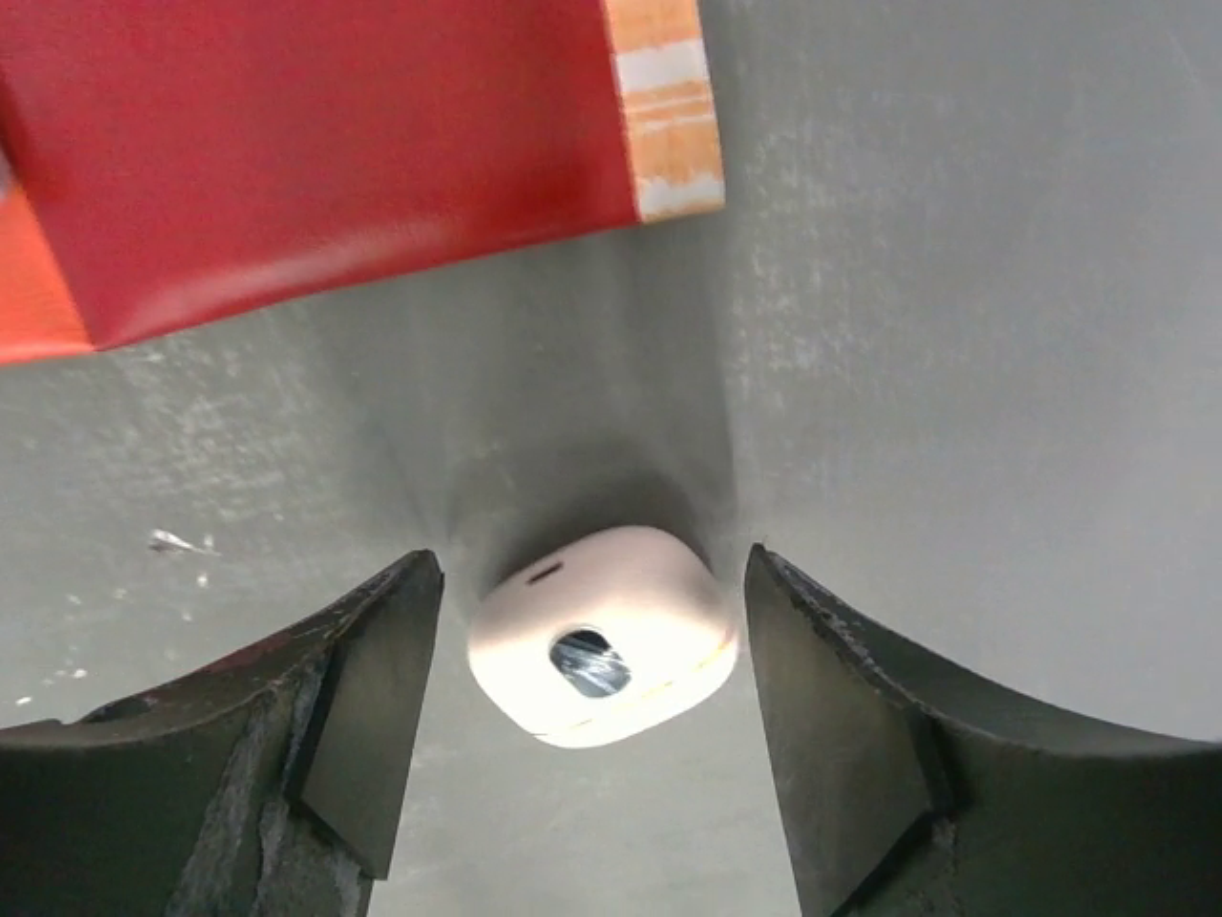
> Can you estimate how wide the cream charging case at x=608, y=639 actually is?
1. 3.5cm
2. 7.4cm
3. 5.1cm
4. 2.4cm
3
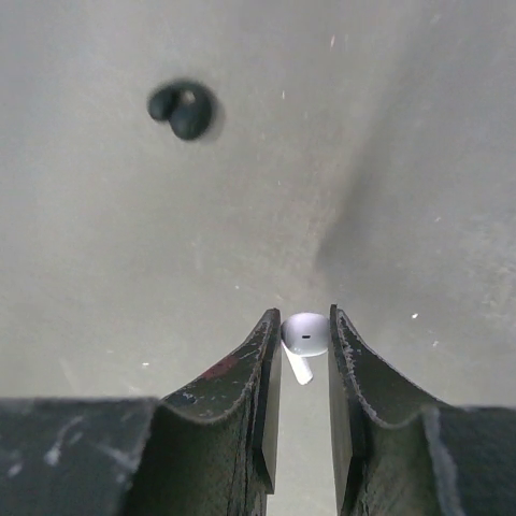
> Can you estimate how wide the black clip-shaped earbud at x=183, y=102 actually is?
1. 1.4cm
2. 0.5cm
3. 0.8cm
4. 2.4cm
4
